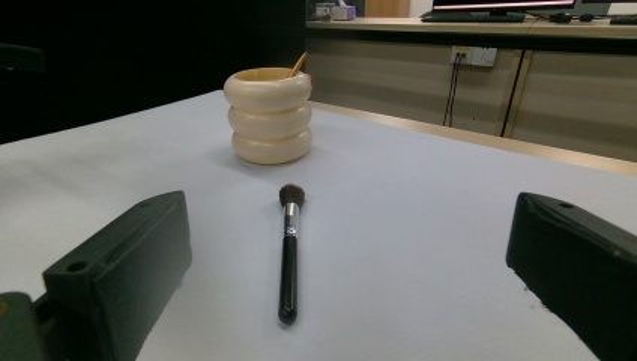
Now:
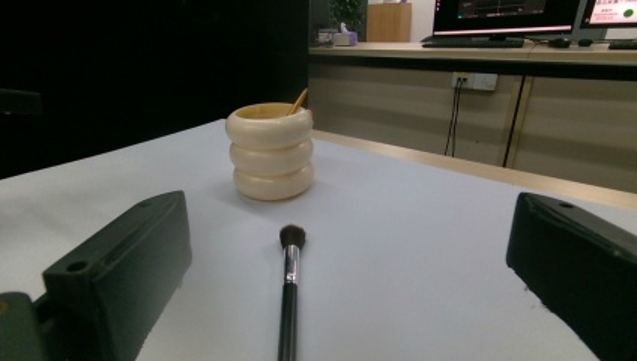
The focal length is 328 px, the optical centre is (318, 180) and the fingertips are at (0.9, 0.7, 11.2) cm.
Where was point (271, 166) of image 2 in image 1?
[269, 129]
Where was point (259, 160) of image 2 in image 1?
[257, 123]
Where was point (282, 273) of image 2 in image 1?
[282, 228]
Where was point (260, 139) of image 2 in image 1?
[259, 101]
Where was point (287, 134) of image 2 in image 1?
[286, 97]
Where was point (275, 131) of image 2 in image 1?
[274, 93]
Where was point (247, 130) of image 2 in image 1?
[245, 92]
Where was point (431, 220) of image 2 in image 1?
[429, 181]
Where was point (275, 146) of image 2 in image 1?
[274, 109]
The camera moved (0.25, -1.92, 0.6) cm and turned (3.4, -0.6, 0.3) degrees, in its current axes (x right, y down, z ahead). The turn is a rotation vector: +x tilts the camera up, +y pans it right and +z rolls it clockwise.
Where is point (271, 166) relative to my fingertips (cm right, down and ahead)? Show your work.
In image 1: (269, 129)
Lens distortion: small
Without the rotation = (269, 129) rotated by (-3.4, 0.6, -0.3) degrees = (273, 149)
Parallax in y = 149 - 166 = -17 px
Pixels from centre = 149 - 180 = -31 px
Depth = (focal length · move down - pixels from centre · move ahead) / parallax = (328 · (-1.92) - (-31) · 0.6) / (-17) = (-629.76 - (-18.6)) / (-17) = -611.16 / (-17) = 36.0 cm
Right of the camera = (x - centre x) · depth / focal length = (271 - 318) · 36.0 / 328 = -5.2 cm
Down from the camera = (y - centre y) · depth / focal length = (166 - 180) · 36.0 / 328 = -1.5 cm
Offset = (right, down, depth) - fingertips = (-5.2, -1.5, 36.0) - (0.9, 0.7, 11.2) = (-6.1, -2.2, 24.8) cm
Would the fingertips close on that exact spot? no
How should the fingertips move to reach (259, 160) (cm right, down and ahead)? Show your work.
In image 1: (257, 123)
Lens distortion: small
Without the rotation = (257, 123) rotated by (-3.4, 0.6, -0.3) degrees = (261, 143)
Parallax in y = 143 - 160 = -17 px
Pixels from centre = 143 - 180 = -37 px
Depth = (focal length · move down - pixels from centre · move ahead) / parallax = (328 · (-1.92) - (-37) · 0.6) / (-17) = (-629.76 - (-22.2)) / (-17) = -607.56 / (-17) = 35.7 cm
Right of the camera = (x - centre x) · depth / focal length = (259 - 318) · 35.7 / 328 = -6.4 cm
Down from the camera = (y - centre y) · depth / focal length = (160 - 180) · 35.7 / 328 = -2.2 cm
Offset = (right, down, depth) - fingertips = (-6.4, -2.2, 35.7) - (0.9, 0.7, 11.2) = (-7.3, -2.9, 24.5) cm
Would the fingertips close on that exact spot? no
